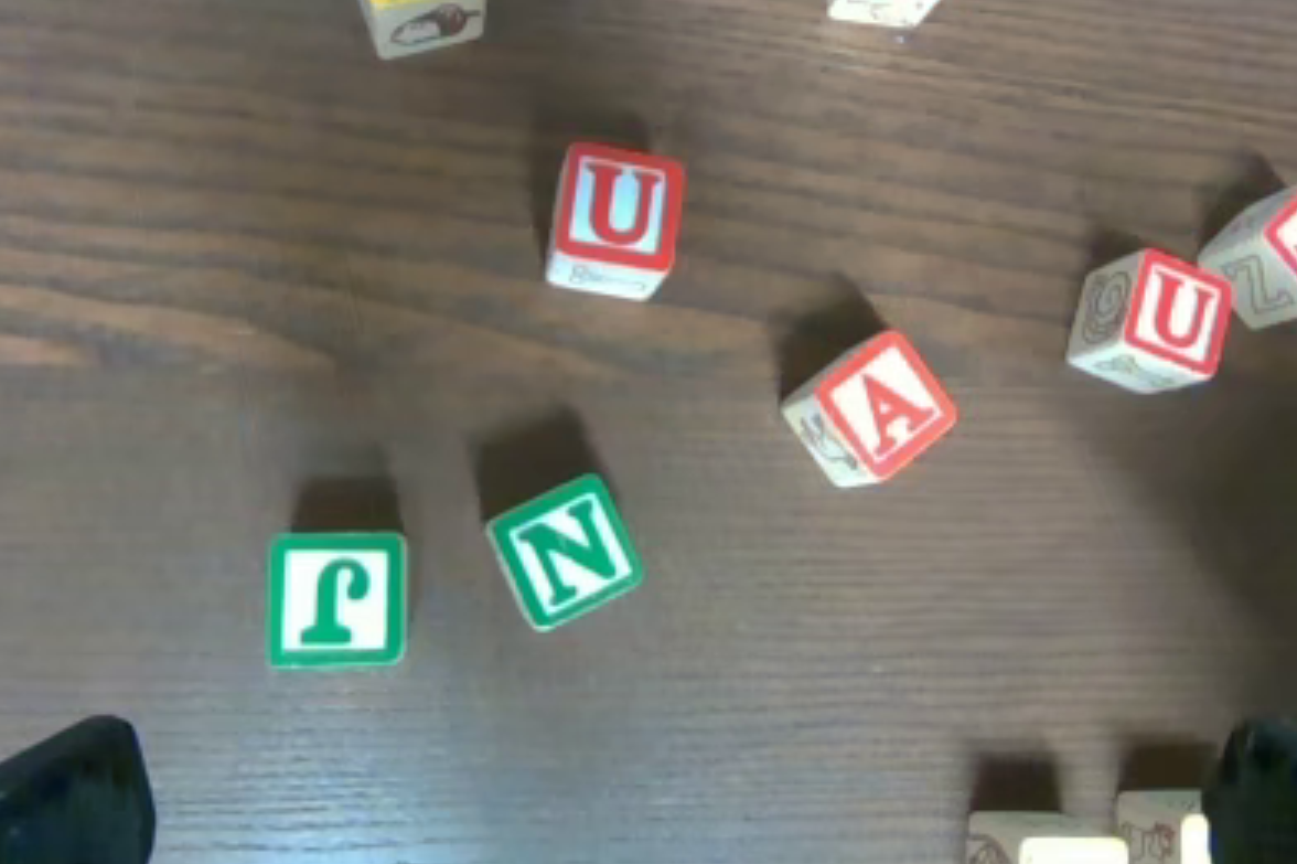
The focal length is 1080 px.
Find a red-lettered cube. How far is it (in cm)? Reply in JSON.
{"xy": [871, 412], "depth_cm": 27.8}
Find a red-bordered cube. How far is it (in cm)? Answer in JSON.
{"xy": [1149, 319], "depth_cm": 29.8}
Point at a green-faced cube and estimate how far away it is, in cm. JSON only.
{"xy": [564, 544], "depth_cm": 25.7}
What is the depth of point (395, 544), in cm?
24.9
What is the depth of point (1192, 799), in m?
0.30
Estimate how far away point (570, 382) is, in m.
0.29
